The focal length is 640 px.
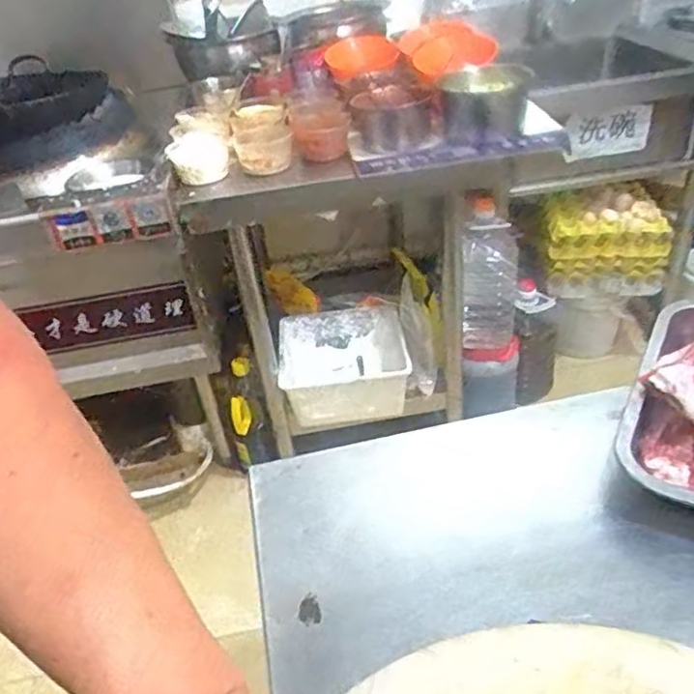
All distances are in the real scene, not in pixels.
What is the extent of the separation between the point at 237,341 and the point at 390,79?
0.74 metres

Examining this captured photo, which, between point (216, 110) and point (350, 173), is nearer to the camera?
point (350, 173)

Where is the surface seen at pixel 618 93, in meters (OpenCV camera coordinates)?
(0.585, -0.547, 1.372)

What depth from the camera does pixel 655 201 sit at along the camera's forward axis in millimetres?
1670

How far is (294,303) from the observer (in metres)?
1.63

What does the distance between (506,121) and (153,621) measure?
3.734 ft

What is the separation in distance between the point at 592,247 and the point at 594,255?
2.3 cm

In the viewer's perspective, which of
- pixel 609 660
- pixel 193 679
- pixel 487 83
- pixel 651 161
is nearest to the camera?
pixel 193 679

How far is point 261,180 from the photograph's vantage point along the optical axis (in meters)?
1.18

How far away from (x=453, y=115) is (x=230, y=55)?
59.8 cm

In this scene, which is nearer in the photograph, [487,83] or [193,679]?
[193,679]

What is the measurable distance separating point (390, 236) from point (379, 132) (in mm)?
666

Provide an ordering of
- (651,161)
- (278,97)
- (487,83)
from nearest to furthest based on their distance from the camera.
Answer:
1. (487,83)
2. (278,97)
3. (651,161)

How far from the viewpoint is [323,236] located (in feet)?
6.65

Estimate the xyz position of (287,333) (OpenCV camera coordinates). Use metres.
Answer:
(-0.153, -0.034, 1.643)

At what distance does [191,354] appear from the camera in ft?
4.13

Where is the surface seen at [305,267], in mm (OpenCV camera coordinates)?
(-137, -266, 2119)

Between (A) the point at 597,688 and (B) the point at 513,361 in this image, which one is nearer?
(A) the point at 597,688

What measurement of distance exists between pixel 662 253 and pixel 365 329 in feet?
2.45

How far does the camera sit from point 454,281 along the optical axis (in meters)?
1.49

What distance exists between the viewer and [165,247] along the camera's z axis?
1153 mm

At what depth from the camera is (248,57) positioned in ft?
4.83

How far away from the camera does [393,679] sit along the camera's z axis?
1.140 feet
